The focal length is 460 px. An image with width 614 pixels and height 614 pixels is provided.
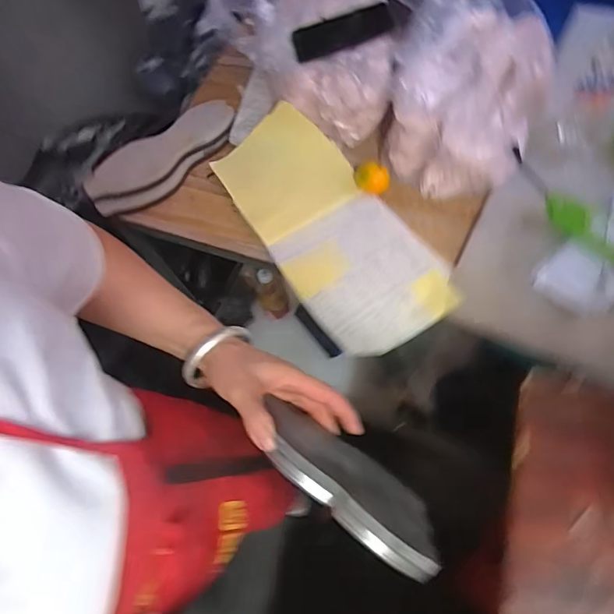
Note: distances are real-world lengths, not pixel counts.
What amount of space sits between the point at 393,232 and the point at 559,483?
0.448 meters

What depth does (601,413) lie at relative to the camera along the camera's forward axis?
1.301 ft

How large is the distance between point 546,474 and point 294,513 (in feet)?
2.781

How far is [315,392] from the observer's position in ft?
1.328

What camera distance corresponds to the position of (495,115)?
667mm

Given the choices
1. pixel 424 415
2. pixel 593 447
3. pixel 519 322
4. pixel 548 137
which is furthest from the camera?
pixel 424 415

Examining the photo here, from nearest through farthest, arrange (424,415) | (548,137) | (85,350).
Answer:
(85,350) < (548,137) < (424,415)

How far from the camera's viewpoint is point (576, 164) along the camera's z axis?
74.8 cm

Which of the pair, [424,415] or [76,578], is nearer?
[76,578]

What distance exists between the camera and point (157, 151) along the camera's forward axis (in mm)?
822

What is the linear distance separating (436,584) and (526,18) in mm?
1179

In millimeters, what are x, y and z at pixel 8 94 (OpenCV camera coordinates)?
(-1091, -775, 1685)

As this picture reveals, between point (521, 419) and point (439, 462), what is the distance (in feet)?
2.520

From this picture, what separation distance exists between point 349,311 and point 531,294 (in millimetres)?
258

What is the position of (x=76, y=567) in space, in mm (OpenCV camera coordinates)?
(-133, 150, 266)

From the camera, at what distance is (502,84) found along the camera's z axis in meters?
0.681

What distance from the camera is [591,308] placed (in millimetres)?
621

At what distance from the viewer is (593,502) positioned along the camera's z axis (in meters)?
0.372

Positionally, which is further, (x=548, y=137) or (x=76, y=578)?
(x=548, y=137)

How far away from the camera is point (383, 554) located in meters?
0.354

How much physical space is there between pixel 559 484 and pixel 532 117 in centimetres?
52.6

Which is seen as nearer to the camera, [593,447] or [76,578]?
[76,578]

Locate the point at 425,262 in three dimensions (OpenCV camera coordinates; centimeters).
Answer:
(17.9, -6.6, 69.6)
